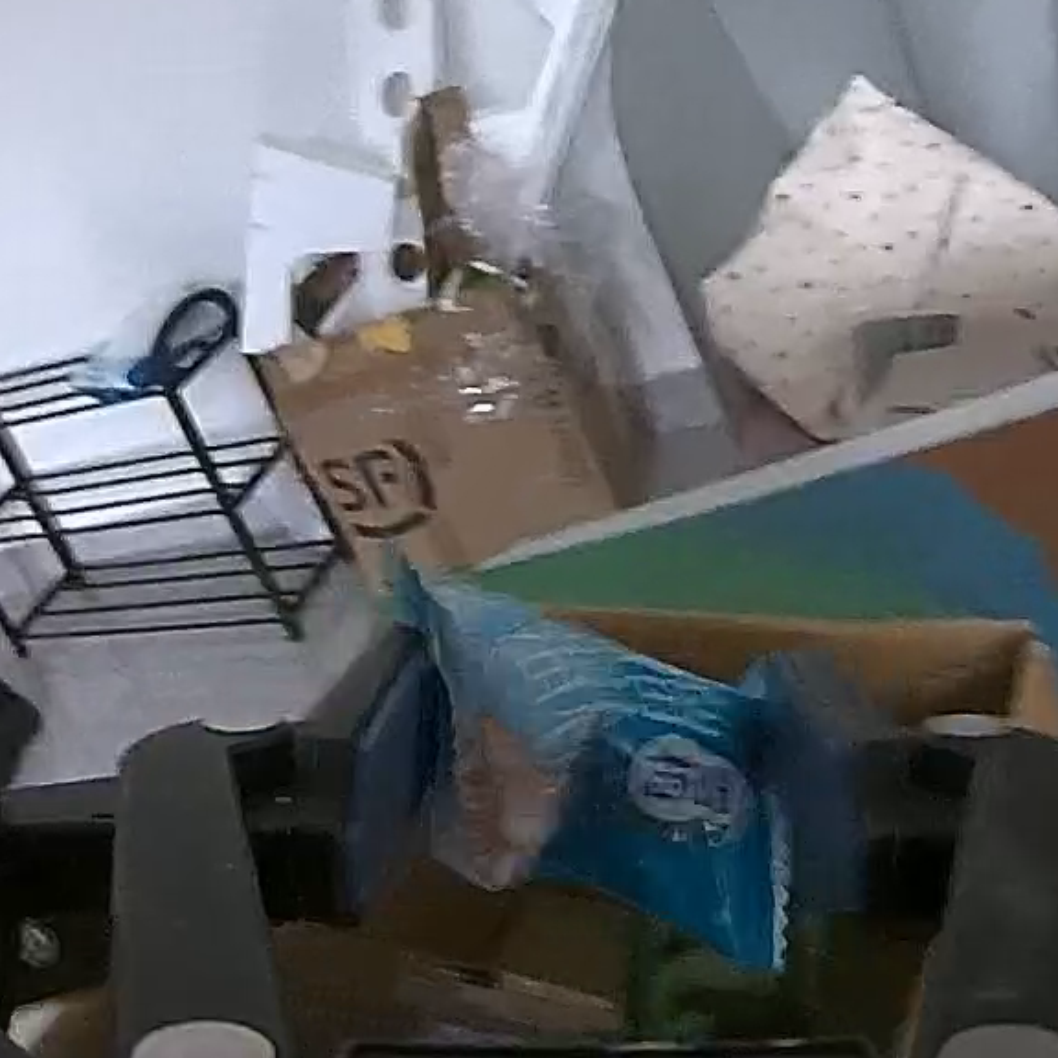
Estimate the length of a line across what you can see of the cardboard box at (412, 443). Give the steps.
Physical size ≈ 40.7 cm
Edge pixels: (311, 482), (591, 375)
Size in the image = √((591 - 311)² + (482 - 375)²) = 300 px
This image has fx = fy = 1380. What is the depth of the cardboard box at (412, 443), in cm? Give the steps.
Distance from the camera = focal length × physical size / size in the image = 1380 × 40.7 / 300 = 187.2 cm
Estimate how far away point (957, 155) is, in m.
1.000
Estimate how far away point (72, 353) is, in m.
2.098
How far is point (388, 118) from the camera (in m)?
1.792
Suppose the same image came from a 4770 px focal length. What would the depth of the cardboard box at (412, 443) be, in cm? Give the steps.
Distance from the camera = focal length × physical size / size in the image = 4770 × 40.7 / 300 = 647.1 cm
